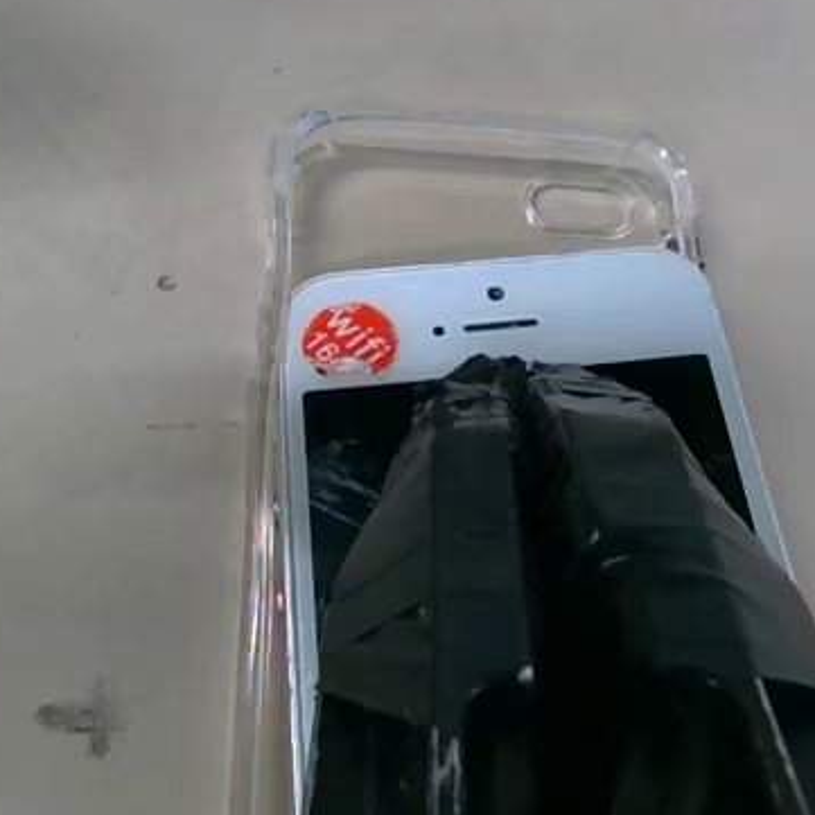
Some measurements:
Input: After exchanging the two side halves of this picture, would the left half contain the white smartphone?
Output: Yes.
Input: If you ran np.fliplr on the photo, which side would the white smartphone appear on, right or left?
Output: Left.
